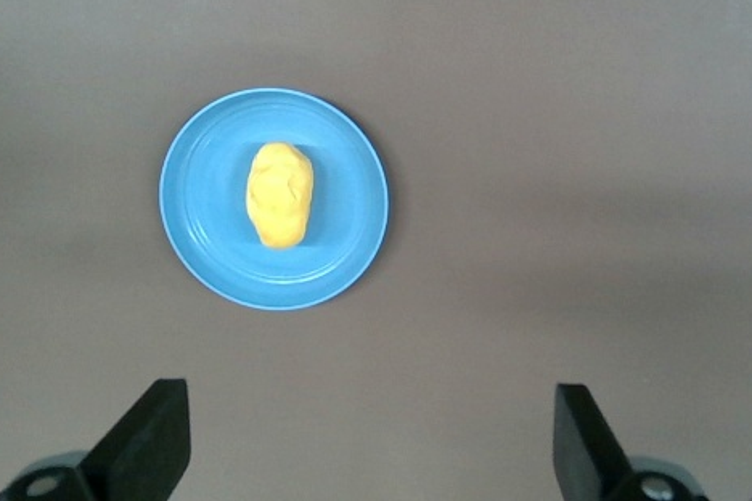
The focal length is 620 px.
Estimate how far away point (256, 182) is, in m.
0.496
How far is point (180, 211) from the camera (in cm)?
54.7
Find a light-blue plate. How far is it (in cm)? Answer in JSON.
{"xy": [212, 235], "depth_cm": 55.4}
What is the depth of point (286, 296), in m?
0.555
